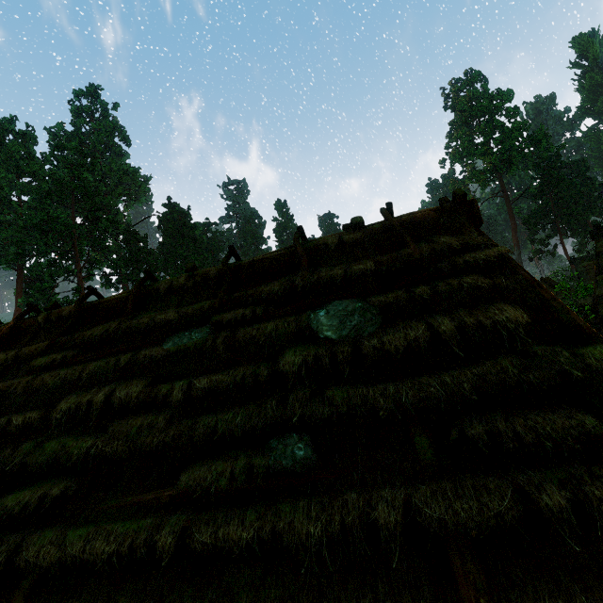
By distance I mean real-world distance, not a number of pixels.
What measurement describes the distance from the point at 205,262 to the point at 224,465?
48.3 metres

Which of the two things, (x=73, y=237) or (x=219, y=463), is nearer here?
(x=219, y=463)

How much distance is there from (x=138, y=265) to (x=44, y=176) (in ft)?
88.0

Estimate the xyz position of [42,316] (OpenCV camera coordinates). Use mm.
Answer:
(-6501, 367, 7578)

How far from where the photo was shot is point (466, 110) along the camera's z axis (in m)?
64.2

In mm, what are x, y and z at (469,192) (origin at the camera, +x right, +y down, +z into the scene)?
(35508, -22976, 63656)

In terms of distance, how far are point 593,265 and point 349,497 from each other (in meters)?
41.9

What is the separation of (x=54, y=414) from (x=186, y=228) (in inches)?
1896

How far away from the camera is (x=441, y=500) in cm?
242

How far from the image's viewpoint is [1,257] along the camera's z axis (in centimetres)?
4922

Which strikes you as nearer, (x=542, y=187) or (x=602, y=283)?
(x=602, y=283)

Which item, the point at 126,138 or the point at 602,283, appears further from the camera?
the point at 126,138

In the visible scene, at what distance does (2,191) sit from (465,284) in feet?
218

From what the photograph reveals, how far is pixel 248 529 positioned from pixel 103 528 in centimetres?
161

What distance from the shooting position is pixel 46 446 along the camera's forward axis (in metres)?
4.14

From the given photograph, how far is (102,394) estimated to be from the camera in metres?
4.68

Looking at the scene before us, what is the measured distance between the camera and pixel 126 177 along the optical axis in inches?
2000

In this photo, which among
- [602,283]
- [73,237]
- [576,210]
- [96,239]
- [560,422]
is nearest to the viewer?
[560,422]

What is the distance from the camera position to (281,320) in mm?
4812

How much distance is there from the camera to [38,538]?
316 centimetres

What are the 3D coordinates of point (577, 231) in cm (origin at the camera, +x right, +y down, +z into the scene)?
(5250, -1337, 5744)

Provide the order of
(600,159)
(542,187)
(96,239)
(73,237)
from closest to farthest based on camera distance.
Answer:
1. (73,237)
2. (96,239)
3. (542,187)
4. (600,159)

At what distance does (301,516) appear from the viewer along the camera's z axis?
2615 millimetres
